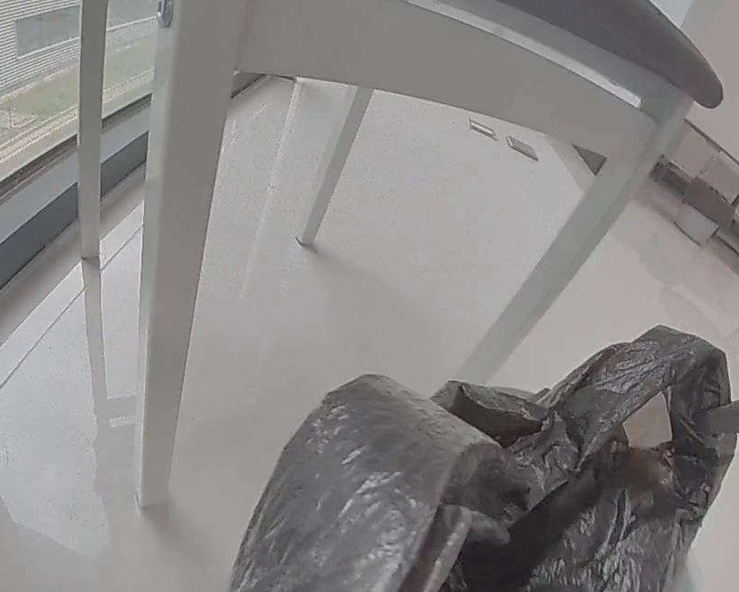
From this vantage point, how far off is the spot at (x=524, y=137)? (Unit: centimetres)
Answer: The camera sees the spot at (x=524, y=137) at a depth of 203.1 centimetres.
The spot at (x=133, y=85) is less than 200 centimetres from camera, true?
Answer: yes
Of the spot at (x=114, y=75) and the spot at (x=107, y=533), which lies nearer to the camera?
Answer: Checking the spot at (x=114, y=75) against the spot at (x=107, y=533), the one with less depth is the spot at (x=107, y=533).
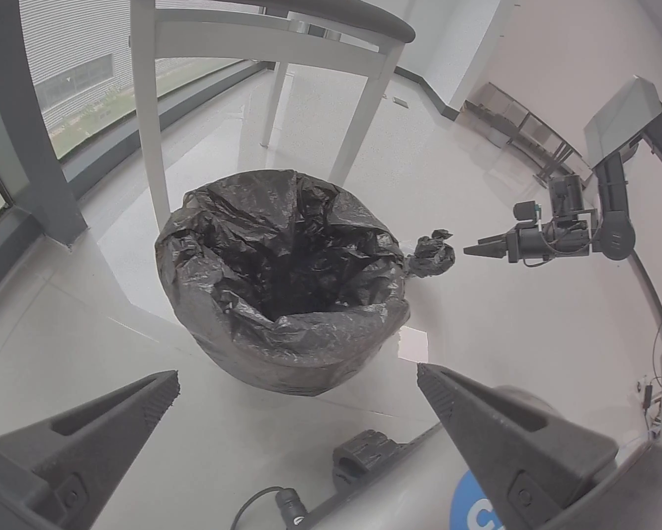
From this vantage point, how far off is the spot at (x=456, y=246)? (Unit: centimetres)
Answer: The camera sees the spot at (x=456, y=246) at a depth of 79.7 centimetres.
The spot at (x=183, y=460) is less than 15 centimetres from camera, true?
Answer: no
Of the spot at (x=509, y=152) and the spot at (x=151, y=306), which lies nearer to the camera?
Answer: Checking the spot at (x=509, y=152) against the spot at (x=151, y=306), the one with less depth is the spot at (x=151, y=306).
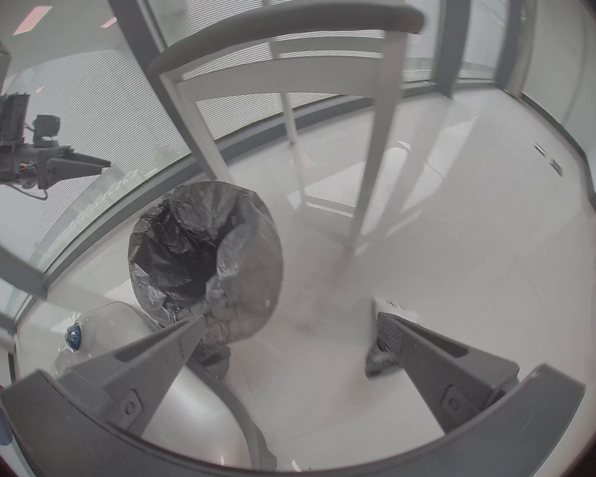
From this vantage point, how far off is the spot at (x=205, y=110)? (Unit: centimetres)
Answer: The camera sees the spot at (x=205, y=110) at a depth of 52.3 centimetres.
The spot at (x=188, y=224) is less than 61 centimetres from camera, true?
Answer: yes
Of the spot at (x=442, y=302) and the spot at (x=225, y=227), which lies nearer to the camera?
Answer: Checking the spot at (x=442, y=302) against the spot at (x=225, y=227), the one with less depth is the spot at (x=225, y=227).
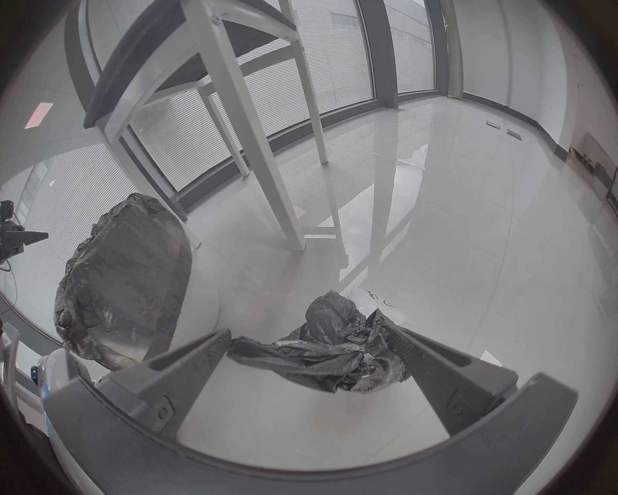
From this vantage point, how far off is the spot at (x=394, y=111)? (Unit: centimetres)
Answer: The camera sees the spot at (x=394, y=111) at a depth of 78.4 centimetres.
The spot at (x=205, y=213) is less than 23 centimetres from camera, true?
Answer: no
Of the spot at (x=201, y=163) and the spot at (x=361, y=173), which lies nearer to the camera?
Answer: Checking the spot at (x=201, y=163) against the spot at (x=361, y=173), the one with less depth is the spot at (x=361, y=173).
